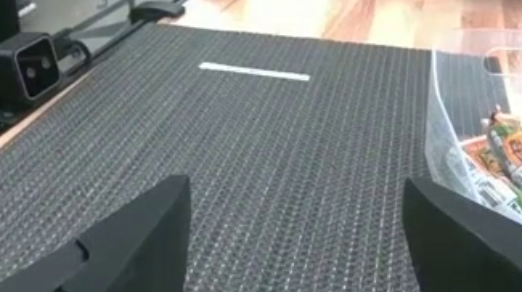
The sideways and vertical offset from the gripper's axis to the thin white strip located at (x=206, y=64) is 5.3 cm left and 8.1 cm down.
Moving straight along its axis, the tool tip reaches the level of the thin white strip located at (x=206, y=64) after 37.7 cm.
